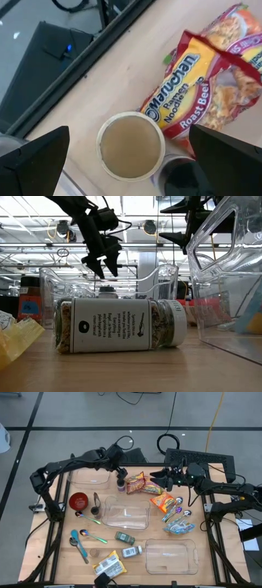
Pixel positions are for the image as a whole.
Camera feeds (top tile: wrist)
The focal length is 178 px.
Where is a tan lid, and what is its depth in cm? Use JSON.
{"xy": [132, 146], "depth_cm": 14.8}
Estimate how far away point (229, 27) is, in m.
0.24
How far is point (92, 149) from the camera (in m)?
0.25
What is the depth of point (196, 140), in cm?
9.9
